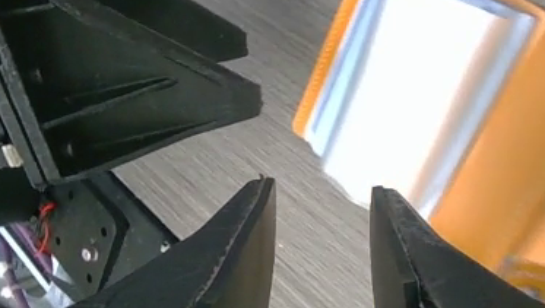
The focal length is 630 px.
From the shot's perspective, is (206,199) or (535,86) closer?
(535,86)

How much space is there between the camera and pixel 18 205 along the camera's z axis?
0.437m

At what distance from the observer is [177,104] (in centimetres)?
23.8

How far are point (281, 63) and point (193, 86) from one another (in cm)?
8.7

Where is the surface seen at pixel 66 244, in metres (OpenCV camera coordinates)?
(-0.139, 0.062, 0.449)

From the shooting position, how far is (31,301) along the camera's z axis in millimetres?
502

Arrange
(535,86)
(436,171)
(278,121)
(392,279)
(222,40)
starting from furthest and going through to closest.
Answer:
(278,121)
(222,40)
(436,171)
(535,86)
(392,279)

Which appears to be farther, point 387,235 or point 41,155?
point 41,155

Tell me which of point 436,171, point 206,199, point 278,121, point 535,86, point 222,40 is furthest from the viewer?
point 206,199

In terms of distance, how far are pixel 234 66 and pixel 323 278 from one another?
118 millimetres

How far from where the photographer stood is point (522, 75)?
0.222 m

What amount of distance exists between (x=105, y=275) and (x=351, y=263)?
19.6 centimetres

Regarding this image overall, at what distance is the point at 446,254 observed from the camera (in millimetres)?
97

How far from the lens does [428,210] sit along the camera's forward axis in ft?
0.832

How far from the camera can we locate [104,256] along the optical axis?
422 mm

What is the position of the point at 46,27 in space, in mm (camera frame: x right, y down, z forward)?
(-74, -42, 214)

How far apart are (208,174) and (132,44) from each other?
0.147 metres

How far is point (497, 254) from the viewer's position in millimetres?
235

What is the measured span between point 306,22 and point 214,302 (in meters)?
0.233

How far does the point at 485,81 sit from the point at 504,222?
0.177ft

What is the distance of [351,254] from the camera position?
0.988 feet

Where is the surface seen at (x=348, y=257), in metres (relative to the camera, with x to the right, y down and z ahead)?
(0.037, 0.049, 0.302)

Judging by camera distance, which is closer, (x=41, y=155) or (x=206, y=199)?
(x=41, y=155)
